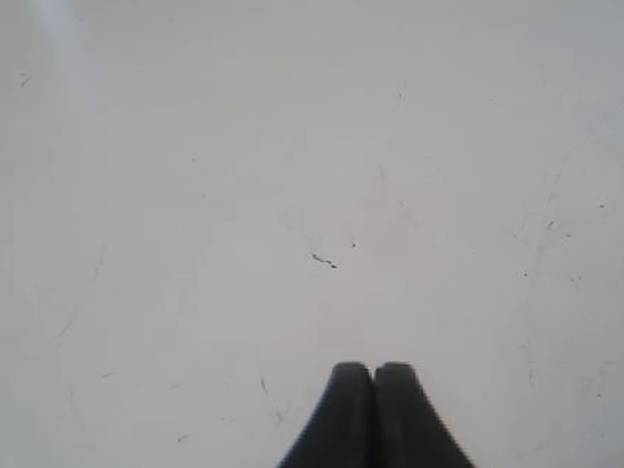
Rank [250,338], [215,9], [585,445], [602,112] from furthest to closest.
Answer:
1. [215,9]
2. [602,112]
3. [250,338]
4. [585,445]

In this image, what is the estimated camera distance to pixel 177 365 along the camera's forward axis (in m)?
0.28

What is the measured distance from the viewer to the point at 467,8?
486 millimetres

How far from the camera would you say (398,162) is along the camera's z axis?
0.36m

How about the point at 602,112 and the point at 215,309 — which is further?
the point at 602,112

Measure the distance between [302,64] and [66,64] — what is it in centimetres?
14.8

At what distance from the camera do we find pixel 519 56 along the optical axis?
433 mm

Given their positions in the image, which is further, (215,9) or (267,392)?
(215,9)

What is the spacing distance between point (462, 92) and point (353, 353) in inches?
7.66

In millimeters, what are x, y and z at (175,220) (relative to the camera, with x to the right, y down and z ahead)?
(-64, -6, 346)

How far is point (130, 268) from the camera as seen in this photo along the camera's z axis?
0.33m

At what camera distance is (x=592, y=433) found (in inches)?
9.62

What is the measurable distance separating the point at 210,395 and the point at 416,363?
0.08 m

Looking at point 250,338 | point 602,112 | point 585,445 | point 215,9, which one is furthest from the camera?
point 215,9

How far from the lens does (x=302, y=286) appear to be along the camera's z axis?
12.09 inches

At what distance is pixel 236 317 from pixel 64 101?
206 millimetres

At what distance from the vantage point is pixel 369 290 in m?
0.30

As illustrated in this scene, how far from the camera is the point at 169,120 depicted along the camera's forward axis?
16.07 inches

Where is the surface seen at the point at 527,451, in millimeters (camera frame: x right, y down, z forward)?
(73, 74, 241)

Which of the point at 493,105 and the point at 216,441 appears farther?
the point at 493,105

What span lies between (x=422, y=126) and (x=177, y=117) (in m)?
0.14

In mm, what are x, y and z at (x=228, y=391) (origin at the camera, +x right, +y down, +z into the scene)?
(-31, 59, 273)
